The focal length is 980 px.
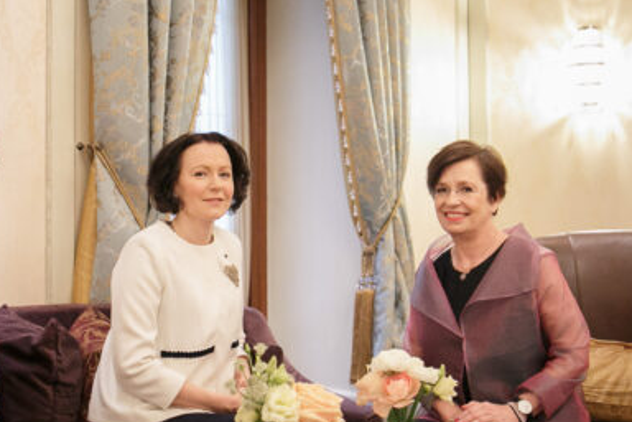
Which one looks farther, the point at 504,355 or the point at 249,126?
the point at 249,126

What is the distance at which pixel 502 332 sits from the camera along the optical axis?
2.62 meters

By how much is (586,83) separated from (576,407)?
314 cm

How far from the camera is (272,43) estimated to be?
5.11 metres

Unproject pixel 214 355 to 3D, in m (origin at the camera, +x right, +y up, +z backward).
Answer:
(-0.27, -0.38, -2.60)

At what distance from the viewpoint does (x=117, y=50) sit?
3379 mm

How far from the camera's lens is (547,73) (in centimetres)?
561

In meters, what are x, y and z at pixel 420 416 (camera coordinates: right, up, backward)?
(0.29, -0.57, -2.84)

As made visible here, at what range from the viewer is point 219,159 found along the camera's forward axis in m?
2.67

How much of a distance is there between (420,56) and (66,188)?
8.53 ft

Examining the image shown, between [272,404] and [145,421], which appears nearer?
[272,404]

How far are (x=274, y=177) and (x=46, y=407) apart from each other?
268 centimetres

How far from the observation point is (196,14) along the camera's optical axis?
3.75 metres

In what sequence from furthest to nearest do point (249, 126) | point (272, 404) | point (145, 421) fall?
1. point (249, 126)
2. point (145, 421)
3. point (272, 404)

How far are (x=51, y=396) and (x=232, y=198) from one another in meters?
0.74

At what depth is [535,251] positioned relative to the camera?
8.75 feet

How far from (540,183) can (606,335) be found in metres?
2.59

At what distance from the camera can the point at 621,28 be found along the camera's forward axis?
539cm

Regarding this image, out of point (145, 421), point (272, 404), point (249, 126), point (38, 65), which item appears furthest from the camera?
point (249, 126)

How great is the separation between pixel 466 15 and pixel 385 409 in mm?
4250

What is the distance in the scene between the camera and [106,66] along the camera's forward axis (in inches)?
133

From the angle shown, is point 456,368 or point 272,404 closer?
point 272,404

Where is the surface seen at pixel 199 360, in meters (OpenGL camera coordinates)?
(-0.30, -0.39, -2.57)
